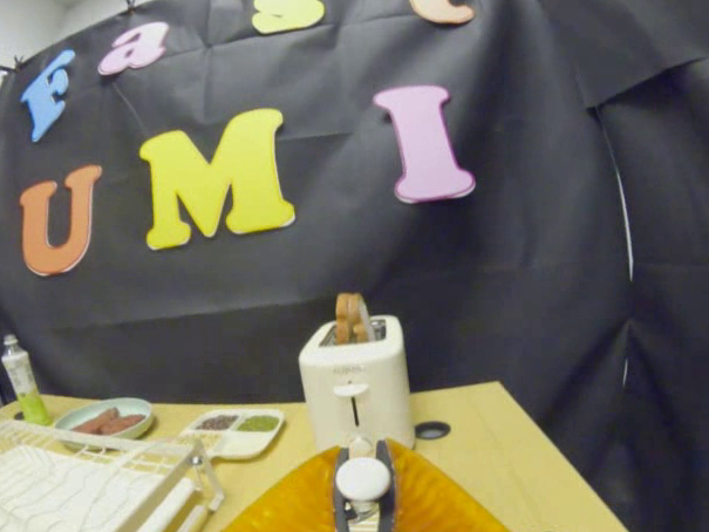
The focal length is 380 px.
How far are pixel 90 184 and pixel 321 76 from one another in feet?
2.029

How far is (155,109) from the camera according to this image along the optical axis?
0.740m

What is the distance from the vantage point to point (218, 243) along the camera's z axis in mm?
734

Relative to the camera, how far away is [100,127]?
742 mm

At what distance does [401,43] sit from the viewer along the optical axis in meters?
0.715

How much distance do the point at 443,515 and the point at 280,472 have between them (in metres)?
0.379

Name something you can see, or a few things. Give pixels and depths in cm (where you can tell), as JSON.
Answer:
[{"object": "table", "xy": [542, 478], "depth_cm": 28.6}, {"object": "white spoon", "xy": [363, 478], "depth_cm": 9.5}, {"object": "dish rack", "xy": [67, 489]}]

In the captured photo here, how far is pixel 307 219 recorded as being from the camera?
0.730m

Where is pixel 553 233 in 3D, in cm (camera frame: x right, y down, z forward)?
(39.9, -8.3, 68.5)

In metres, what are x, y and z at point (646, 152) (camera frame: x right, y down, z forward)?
(0.550, -0.269, 0.526)

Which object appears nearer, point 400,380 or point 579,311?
point 400,380

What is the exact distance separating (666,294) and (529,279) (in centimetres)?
29.5

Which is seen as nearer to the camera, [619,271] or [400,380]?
[400,380]

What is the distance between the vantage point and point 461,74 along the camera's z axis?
694 mm

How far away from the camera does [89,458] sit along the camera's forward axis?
0.379 metres

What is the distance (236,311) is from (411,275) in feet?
1.169

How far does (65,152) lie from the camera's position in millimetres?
743

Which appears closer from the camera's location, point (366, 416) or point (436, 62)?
point (366, 416)
